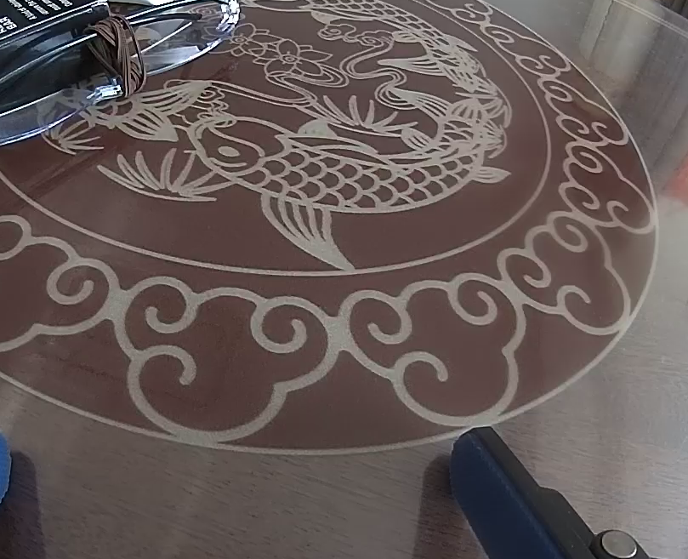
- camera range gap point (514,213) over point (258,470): 6.4 centimetres
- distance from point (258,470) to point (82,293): 6.3 centimetres
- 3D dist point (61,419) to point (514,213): 14.9 centimetres
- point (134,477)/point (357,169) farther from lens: point (357,169)
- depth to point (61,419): 10.2 centimetres
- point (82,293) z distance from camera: 12.1 centimetres
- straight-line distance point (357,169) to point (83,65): 11.1 centimetres
